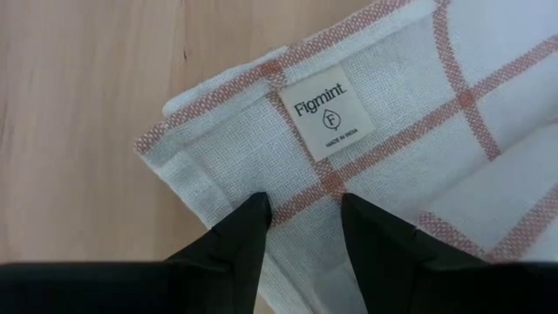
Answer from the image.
gripper opening for the small white tag: 2.6 cm
the small white tag near (328, 113) to the towel near (448, 62) straight line: 5.6 cm
